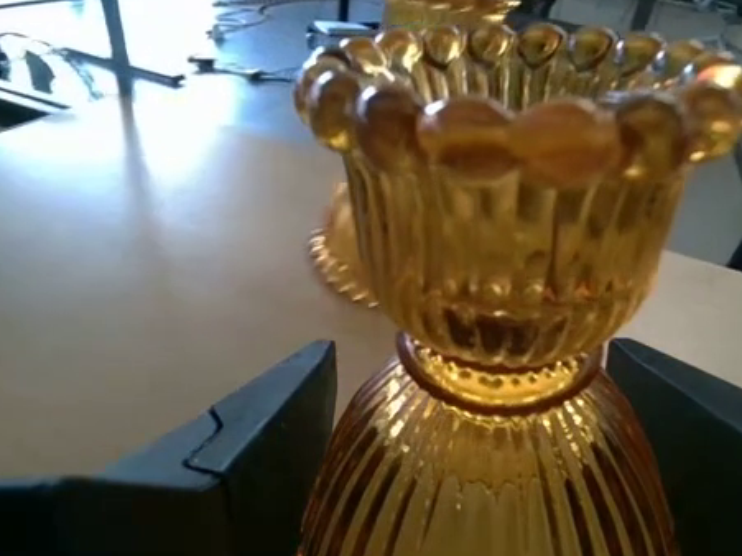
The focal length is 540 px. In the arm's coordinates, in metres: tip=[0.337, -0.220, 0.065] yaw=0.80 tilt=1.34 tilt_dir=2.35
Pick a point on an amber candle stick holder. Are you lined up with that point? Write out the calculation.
Amber candle stick holder: at (522, 142)
Spot straight below the gripper: (464, 469)
Gap right in the picture ≈ -0.006 m (measured parallel to the ground, though from here the point appears right of the landing spot)
Gap up in the picture ≈ -0.031 m (measured parallel to the ground, though from here the point appears above the landing spot)
Picture right, in the arm's axes = (cos(yaw), sin(yaw)) = (cos(0.80), sin(0.80)) = (0.697, 0.717)
Picture up, in the arm's axes = (-sin(yaw), cos(yaw)) = (-0.717, 0.697)
Move = gap right × picture right + gap up × picture up = -0.006 × (0.697, 0.717) + (-0.031) × (-0.717, 0.697) = (0.018, -0.026) m
Goal = tip + move = (0.337, -0.220) + (0.018, -0.026) = (0.355, -0.246) m
Distance to move = √(0.018² + (-0.026)²) = 0.032 m
Lined up (within 0.02 m)? 0.032 ≥ 0.02, so no
